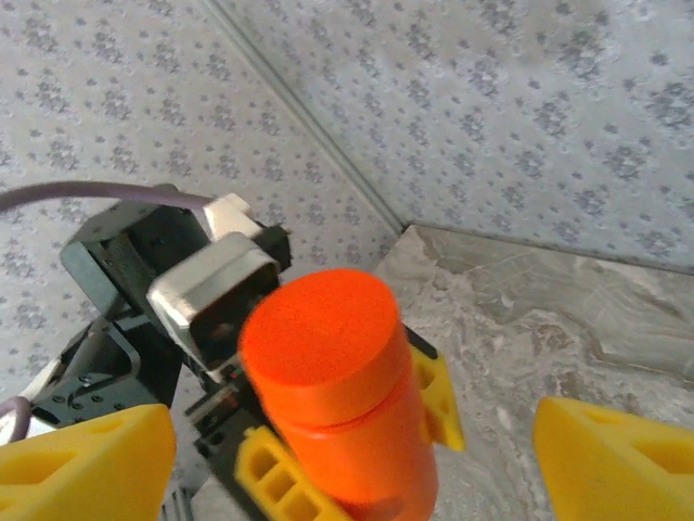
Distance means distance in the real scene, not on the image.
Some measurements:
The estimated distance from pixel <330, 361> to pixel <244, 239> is 3 in.
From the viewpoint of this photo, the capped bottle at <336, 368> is 5 in away.
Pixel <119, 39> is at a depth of 27 in.
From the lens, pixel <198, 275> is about 6 in away.
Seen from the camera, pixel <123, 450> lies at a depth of 3 in.
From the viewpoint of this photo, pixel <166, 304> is 6 in away.
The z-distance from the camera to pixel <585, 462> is 3 in.
